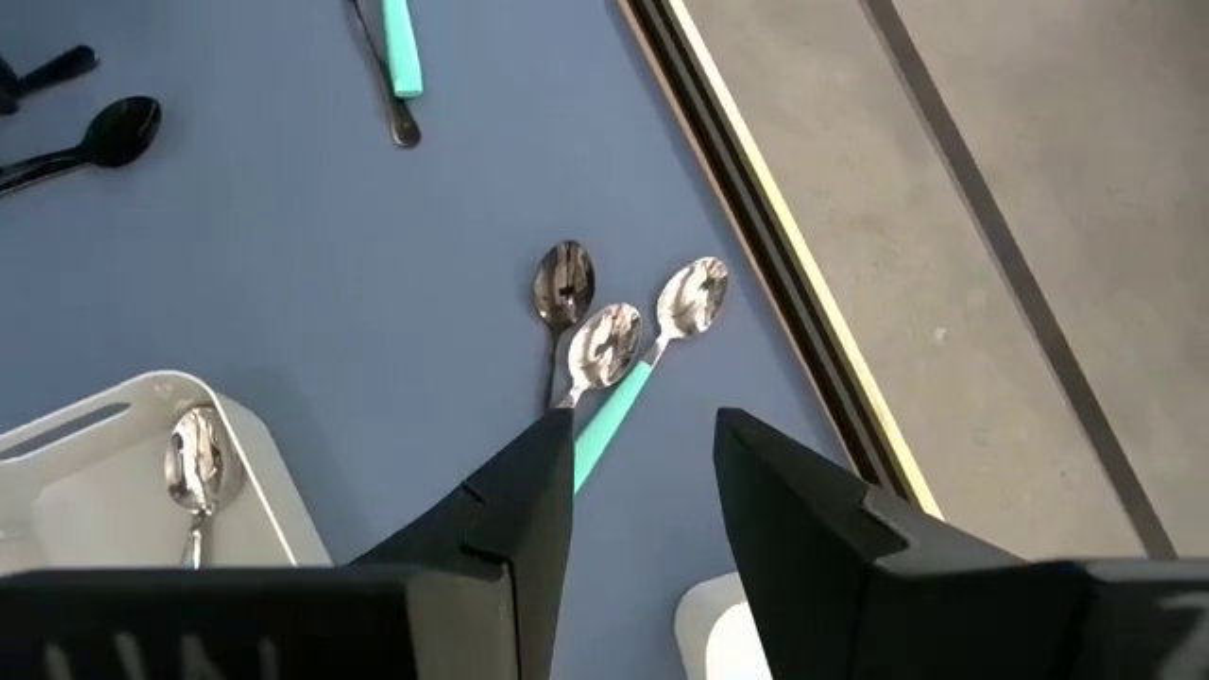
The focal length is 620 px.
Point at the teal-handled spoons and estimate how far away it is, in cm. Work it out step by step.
Position in the image: (614, 359)
Edges: (566, 349), (631, 361)
Size in pixels = sqrt((631 - 566)^2 + (361 - 349)^2) = 66 px
True size: about 4.2 cm
Depth = focal length * true size / size in pixels = 620 * 4.2 / 66 = 39.5 cm
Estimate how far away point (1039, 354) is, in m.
1.43
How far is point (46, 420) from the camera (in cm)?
26.6
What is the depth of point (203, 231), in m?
0.37
